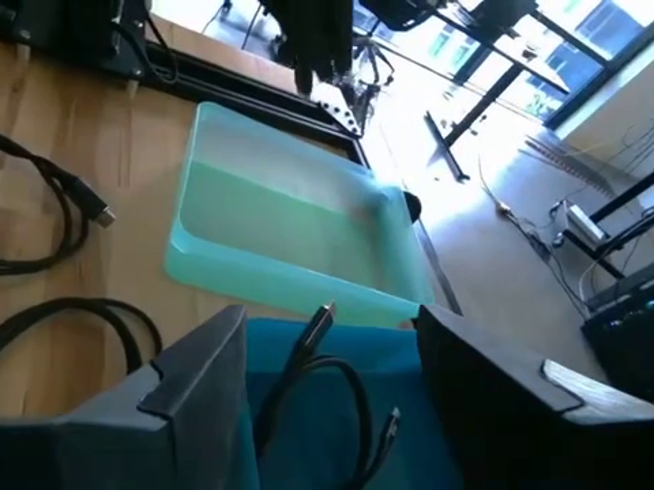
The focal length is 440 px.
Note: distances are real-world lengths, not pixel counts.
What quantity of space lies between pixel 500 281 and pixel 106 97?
93.88 inches

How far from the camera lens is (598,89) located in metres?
4.635

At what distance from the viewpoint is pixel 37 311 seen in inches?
11.06

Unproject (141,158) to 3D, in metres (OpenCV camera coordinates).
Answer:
(-0.187, -0.087, 0.432)

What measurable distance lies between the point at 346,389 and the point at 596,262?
3.383m

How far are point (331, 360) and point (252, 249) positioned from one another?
160 mm

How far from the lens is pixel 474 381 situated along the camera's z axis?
3.15 inches

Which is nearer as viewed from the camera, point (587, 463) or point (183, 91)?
point (587, 463)

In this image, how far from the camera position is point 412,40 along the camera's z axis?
392.3cm

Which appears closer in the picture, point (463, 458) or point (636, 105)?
point (463, 458)

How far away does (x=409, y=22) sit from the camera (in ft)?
9.561

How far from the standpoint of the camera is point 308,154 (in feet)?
1.663

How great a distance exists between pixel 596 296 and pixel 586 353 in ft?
1.847

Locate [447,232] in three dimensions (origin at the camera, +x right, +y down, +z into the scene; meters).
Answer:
(0.669, -0.073, 2.528)

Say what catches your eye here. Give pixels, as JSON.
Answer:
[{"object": "dark USB cable", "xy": [364, 414]}]

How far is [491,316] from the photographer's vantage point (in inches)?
87.64

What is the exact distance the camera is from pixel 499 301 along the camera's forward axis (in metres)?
2.355

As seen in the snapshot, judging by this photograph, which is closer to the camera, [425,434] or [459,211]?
[425,434]
